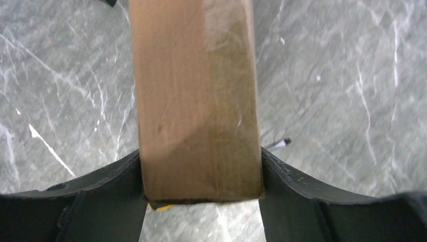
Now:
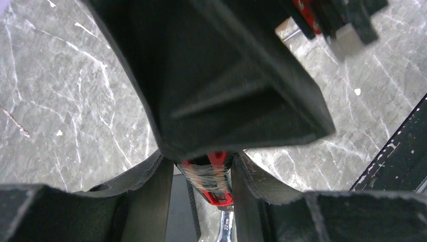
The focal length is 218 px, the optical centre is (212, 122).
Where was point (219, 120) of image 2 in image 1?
moved
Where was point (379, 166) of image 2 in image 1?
out of view
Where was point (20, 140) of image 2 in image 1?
out of view
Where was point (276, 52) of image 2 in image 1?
moved
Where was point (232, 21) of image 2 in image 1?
moved
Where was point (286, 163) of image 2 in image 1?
out of view
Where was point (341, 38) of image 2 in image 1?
moved
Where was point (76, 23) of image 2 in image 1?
out of view
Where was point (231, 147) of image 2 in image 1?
moved
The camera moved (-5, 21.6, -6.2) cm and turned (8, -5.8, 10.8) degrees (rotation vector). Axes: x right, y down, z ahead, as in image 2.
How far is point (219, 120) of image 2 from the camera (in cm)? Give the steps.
In image 1: it moved, so can't triangulate
Depth ~ 7.8 cm
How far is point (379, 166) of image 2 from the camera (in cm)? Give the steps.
In image 1: out of view, so can't triangulate
Depth ~ 30.3 cm
